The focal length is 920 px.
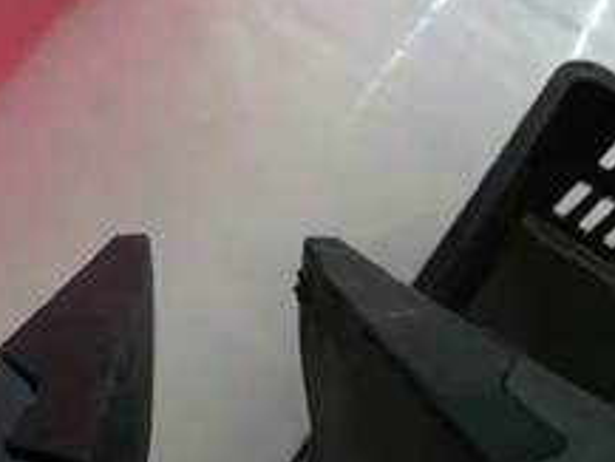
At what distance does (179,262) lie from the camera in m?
0.24

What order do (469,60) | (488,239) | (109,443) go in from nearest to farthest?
(109,443) < (488,239) < (469,60)

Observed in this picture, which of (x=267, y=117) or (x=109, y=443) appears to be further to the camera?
(x=267, y=117)

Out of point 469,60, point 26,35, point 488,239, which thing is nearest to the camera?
point 488,239

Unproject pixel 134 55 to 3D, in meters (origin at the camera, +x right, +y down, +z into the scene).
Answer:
(-0.051, -0.051, 0.263)

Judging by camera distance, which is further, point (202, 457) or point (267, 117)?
point (267, 117)

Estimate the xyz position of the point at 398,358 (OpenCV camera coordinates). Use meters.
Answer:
(0.007, 0.010, 0.080)

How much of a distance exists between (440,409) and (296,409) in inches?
6.59

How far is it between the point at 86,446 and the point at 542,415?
0.03 m

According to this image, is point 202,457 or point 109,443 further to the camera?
point 202,457

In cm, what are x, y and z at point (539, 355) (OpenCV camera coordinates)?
(5.6, 3.0, 24.4)

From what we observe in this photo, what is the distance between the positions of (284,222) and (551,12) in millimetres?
104

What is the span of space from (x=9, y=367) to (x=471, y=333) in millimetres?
40

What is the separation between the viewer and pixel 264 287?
0.24 m

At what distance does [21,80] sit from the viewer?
256mm

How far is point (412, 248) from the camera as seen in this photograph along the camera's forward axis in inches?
9.97

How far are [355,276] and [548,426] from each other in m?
0.03

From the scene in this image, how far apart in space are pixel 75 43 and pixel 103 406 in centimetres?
21.3

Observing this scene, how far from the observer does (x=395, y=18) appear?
0.905 feet

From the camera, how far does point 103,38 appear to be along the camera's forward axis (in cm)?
26.4

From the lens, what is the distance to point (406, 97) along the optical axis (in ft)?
0.88

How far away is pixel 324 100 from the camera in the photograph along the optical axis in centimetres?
26.5

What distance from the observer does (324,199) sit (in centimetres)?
25.5
